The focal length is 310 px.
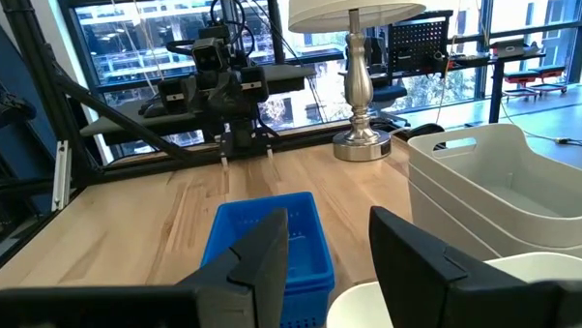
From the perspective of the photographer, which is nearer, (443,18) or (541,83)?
(443,18)

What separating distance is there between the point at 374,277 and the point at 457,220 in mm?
112

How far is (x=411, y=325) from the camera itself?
0.074m

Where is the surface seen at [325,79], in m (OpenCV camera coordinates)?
(0.372, -0.901, 3.360)

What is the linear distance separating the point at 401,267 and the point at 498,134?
14.74 inches

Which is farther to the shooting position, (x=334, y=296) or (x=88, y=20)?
(x=88, y=20)

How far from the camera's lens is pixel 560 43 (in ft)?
12.957

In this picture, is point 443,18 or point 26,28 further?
point 443,18

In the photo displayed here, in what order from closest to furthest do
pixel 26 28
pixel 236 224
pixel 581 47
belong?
pixel 236 224
pixel 26 28
pixel 581 47

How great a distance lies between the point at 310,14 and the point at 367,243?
0.379 metres

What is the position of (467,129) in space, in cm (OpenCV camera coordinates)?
(21.4, -4.2, 37.1)

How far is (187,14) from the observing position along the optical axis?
3152 mm

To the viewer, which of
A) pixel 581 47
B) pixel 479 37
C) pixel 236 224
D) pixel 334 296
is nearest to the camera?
pixel 334 296

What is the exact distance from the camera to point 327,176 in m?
0.609

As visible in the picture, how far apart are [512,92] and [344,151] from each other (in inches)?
184.85

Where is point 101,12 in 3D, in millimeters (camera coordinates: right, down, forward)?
(-1784, -1428, 2989)

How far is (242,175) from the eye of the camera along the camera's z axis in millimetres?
666

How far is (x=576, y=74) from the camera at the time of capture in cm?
403.2

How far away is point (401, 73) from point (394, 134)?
2057 mm

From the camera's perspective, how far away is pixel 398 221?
0.091 meters

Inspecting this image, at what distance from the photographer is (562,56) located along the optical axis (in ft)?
13.087

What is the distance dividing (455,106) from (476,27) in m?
1.150

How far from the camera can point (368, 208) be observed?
1.558 ft
